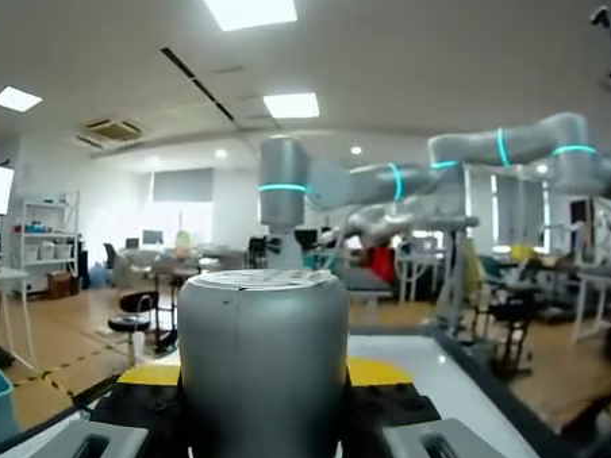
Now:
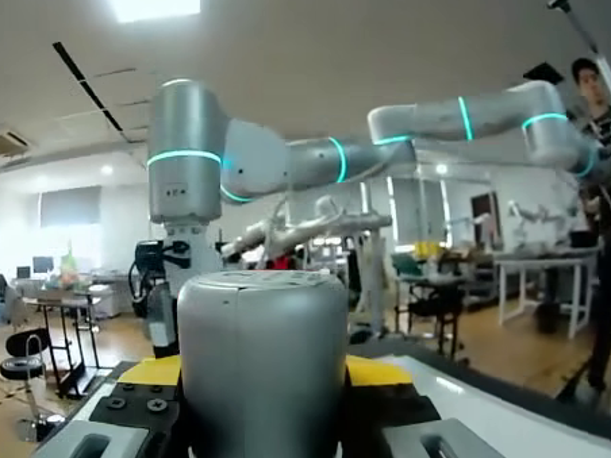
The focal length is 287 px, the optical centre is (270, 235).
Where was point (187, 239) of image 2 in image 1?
[280, 237]
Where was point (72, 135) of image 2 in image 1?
[185, 124]
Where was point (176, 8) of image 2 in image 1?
[274, 18]
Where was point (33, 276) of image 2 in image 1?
[141, 247]
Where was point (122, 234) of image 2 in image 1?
[235, 212]
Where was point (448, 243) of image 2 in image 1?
[544, 249]
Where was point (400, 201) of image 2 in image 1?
[501, 200]
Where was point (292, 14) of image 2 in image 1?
[382, 18]
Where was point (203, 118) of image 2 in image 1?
[293, 161]
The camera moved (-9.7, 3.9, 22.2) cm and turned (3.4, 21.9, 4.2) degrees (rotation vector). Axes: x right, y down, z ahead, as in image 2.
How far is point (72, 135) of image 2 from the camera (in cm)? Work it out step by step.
Same point in image 1: (185, 124)
Lens distortion: too large to triangulate
Depth by eye ~ 290.8 cm
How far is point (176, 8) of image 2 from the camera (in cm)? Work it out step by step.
Same point in image 1: (274, 18)
Lens distortion: too large to triangulate
Depth by eye ~ 137.2 cm
